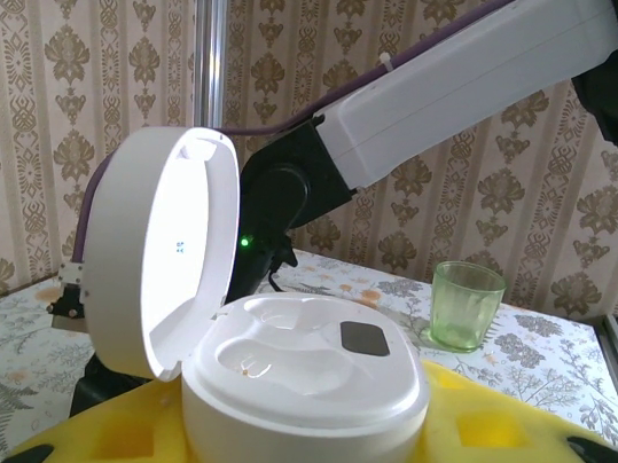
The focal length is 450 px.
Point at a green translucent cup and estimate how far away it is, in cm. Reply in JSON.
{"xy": [468, 295], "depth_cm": 50.5}
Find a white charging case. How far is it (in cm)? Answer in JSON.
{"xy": [304, 386], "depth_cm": 6.2}
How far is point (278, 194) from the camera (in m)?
0.28
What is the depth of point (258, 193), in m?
0.28
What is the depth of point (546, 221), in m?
0.67
